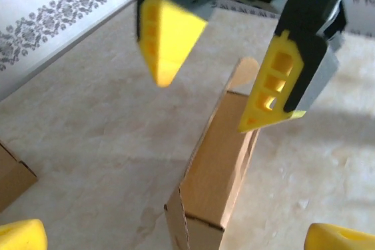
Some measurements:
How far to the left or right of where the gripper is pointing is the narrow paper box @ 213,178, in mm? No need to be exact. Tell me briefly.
Best guess: 34 mm to the right.

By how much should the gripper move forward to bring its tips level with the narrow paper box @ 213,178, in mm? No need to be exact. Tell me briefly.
About 118 mm, forward only.

